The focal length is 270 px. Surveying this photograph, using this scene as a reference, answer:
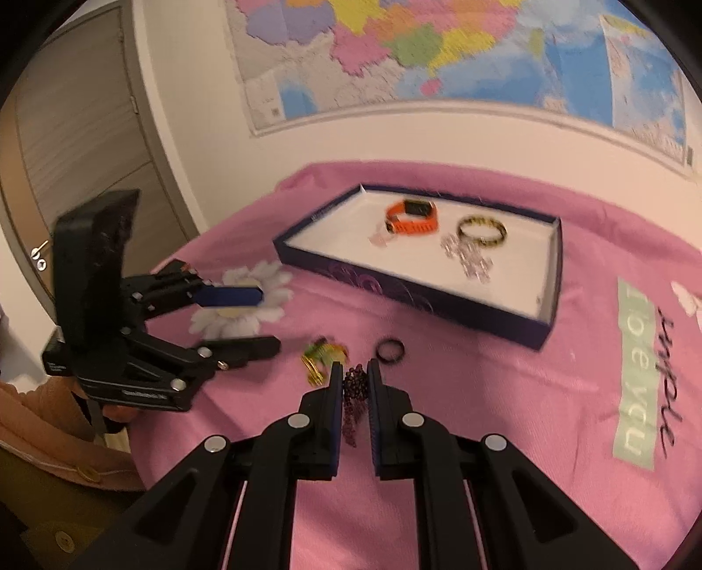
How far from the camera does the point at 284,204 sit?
0.49 meters

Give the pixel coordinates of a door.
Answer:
[79, 145]

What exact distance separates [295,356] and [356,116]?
44.3 centimetres

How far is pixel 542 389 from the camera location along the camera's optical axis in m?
0.14

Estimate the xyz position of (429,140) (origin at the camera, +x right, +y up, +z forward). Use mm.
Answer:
(126, 268, 371)

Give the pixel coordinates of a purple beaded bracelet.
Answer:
[354,395]

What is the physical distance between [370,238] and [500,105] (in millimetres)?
280

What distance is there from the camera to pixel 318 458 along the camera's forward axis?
0.07 meters

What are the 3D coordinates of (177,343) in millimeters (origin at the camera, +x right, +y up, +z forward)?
(-195, -44, 252)

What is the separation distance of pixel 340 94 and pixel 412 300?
0.43 metres

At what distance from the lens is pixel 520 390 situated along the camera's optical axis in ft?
0.49

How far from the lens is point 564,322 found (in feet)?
0.58

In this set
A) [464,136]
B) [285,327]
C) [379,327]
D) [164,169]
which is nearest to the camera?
[379,327]

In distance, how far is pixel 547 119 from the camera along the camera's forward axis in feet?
0.74

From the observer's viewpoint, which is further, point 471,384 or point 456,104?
point 456,104

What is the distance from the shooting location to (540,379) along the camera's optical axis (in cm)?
15.0

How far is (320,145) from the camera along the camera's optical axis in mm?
510

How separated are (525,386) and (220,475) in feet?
0.59
